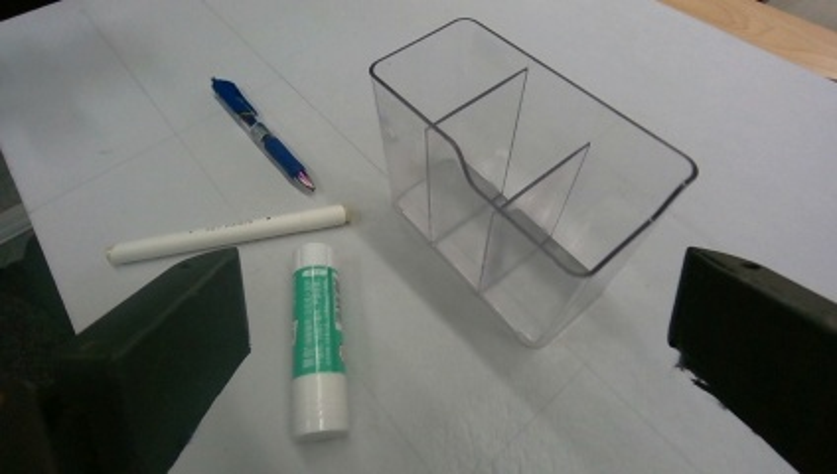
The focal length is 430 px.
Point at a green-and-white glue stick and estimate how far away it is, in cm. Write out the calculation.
Position in the image: (318, 334)
Edge pixels: (320, 243), (320, 435)
Size in the image = 435 - 243 = 192 px
Actual size ≈ 9.6 cm
Depth = focal length · actual size / size in the image = 430 · 9.6 / 192 = 21.5 cm
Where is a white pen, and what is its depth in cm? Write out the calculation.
Position in the image: (229, 234)
Edge pixels: (107, 256), (350, 213)
Size in the image = √((350 - 107)² + (256 - 213)²) = 247 px
Actual size ≈ 14.6 cm
Depth = focal length · actual size / size in the image = 430 · 14.6 / 247 = 25.4 cm
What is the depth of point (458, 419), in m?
0.208
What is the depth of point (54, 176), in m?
0.301
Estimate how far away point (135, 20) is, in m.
0.395
